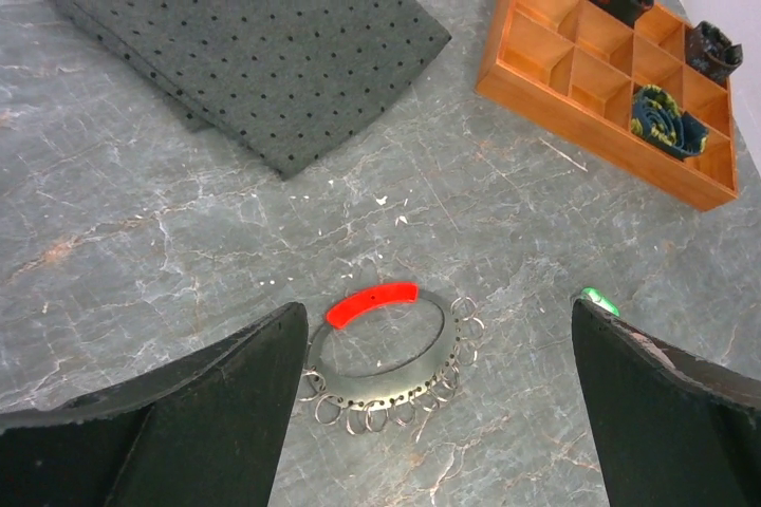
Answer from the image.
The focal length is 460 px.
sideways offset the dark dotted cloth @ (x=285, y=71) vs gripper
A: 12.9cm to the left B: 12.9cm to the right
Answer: A
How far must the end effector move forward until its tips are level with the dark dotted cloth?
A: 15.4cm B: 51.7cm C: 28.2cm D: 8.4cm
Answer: C
